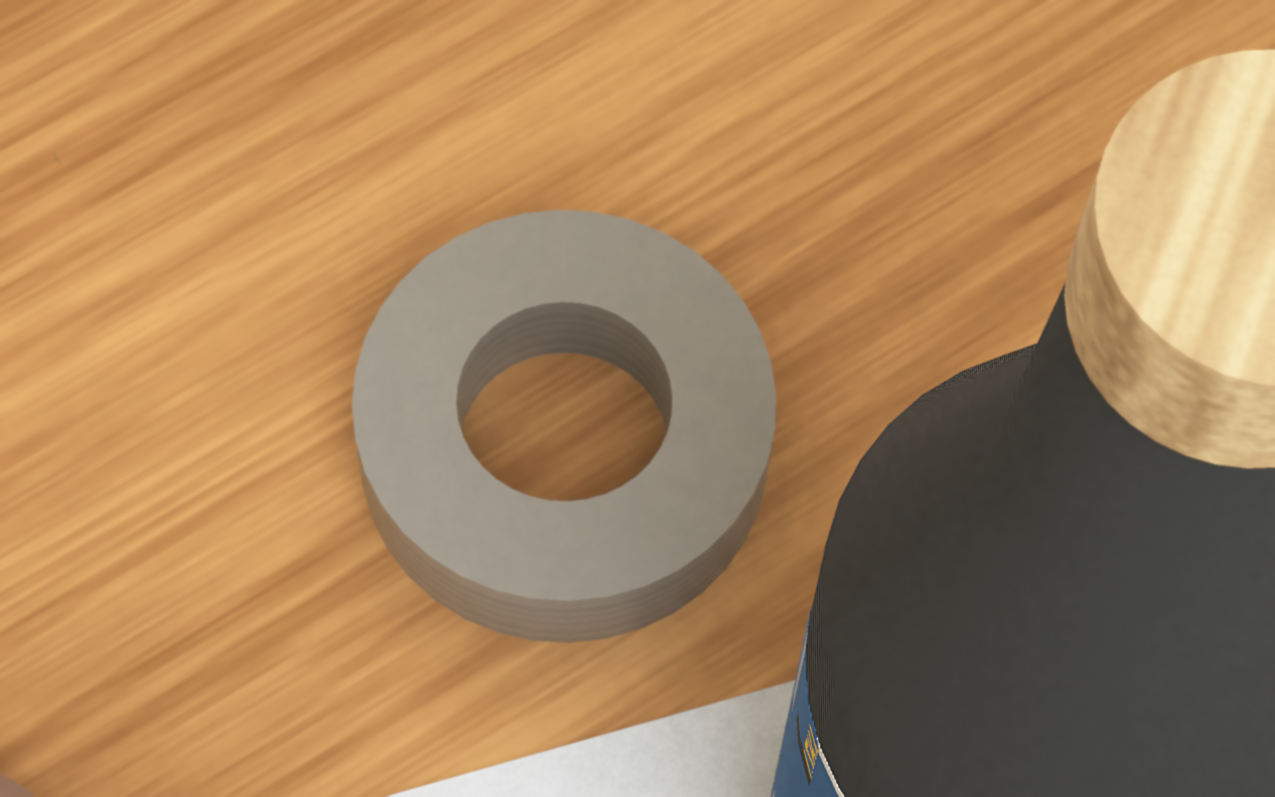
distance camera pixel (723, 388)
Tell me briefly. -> 0.486 meters or so.
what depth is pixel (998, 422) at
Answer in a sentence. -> The depth is 0.314 meters.
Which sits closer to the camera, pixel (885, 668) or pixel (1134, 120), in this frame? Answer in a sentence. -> Pixel (1134, 120) is the nearer one.
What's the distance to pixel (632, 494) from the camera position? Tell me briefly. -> Roughly 0.479 meters from the viewpoint.
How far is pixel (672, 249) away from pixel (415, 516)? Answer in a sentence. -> I get 0.057 meters.
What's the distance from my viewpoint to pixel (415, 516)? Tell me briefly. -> Depth: 0.477 meters.
